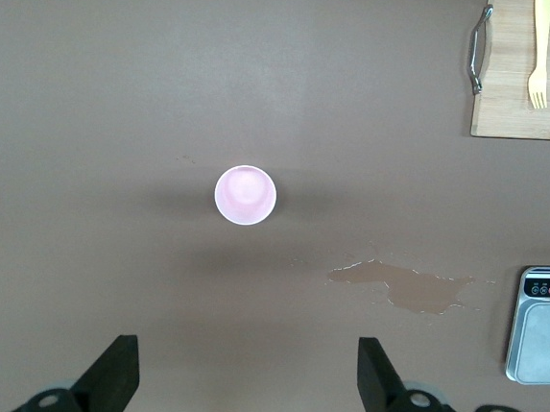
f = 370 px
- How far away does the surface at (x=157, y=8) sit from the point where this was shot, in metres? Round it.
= 0.49
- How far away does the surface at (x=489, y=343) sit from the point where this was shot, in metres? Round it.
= 0.63
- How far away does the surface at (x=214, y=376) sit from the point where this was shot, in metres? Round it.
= 0.61
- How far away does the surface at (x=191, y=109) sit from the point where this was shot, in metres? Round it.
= 0.52
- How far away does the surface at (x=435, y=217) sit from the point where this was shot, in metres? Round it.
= 0.57
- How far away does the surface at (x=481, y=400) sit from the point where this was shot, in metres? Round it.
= 0.65
